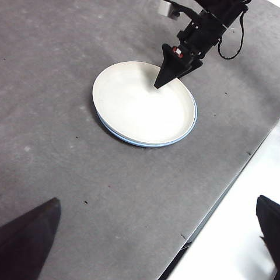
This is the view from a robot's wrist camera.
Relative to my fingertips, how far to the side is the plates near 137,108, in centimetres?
4.5 centimetres to the left, approximately.
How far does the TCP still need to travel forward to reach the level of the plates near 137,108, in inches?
About 16.0 inches, forward only.
